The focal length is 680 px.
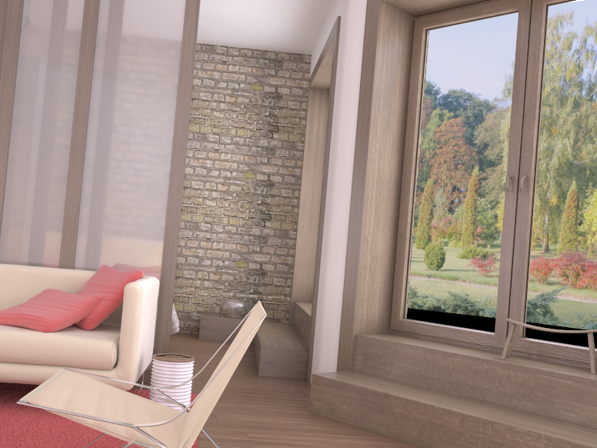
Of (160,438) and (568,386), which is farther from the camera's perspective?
(568,386)

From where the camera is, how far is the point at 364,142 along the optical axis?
466 centimetres

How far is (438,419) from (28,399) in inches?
84.4

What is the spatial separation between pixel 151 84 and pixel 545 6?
2.63 meters

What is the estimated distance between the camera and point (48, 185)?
15.5ft

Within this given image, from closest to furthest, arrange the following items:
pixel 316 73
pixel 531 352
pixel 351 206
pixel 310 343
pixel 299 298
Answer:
pixel 531 352 < pixel 351 206 < pixel 310 343 < pixel 316 73 < pixel 299 298

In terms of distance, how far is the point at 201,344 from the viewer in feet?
22.3

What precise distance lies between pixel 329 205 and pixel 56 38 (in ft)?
7.48

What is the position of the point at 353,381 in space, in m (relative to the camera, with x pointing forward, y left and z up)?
(4.17, -0.34, -0.96)

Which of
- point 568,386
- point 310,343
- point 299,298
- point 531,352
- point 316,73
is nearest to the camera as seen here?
point 568,386

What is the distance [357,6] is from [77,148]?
2.21 m

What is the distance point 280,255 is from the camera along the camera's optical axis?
7.65 metres

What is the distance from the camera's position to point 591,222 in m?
3.95

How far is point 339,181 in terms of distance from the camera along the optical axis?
4826mm

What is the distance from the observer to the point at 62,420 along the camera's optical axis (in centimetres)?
351

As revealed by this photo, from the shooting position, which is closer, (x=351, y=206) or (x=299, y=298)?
(x=351, y=206)

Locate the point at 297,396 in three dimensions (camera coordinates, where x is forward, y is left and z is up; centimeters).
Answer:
(472, 1, -120)

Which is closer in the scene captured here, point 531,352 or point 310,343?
point 531,352

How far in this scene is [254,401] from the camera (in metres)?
4.45

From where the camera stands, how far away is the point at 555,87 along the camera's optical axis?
13.7 ft

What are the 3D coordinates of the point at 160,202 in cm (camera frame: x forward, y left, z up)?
(476, 97, 15)

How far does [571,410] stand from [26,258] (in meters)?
3.57

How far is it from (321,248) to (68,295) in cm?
202
